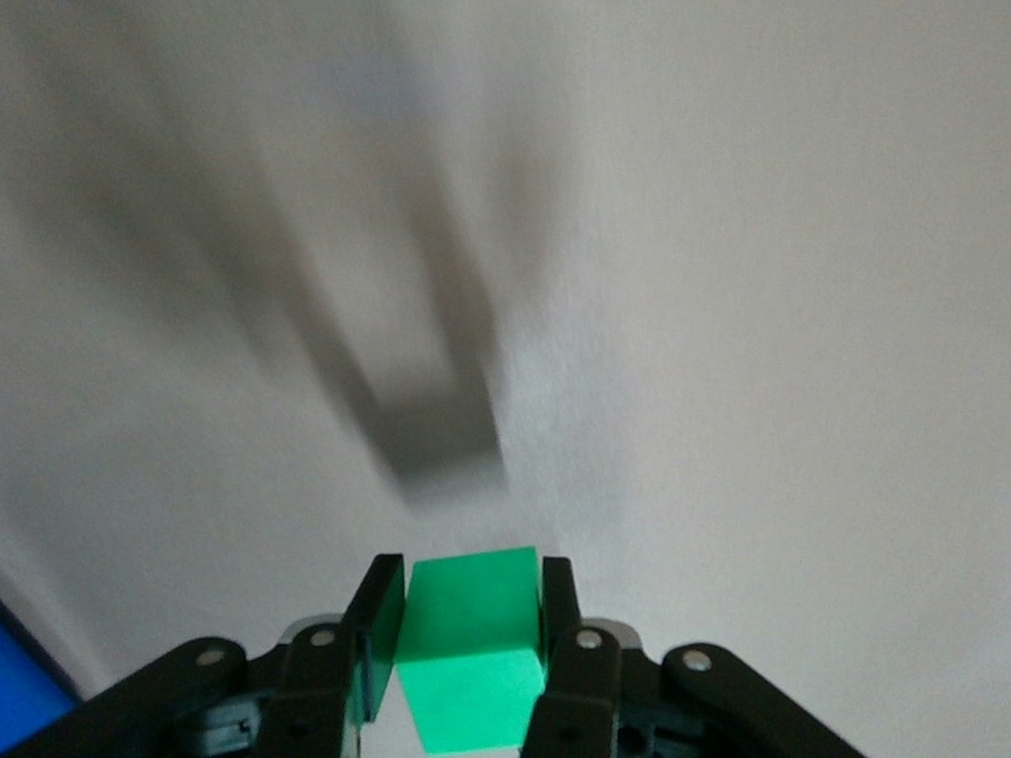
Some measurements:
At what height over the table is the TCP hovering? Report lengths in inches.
1.9 in.
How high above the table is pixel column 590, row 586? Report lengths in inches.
0.0 in.
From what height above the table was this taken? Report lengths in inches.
6.2 in.
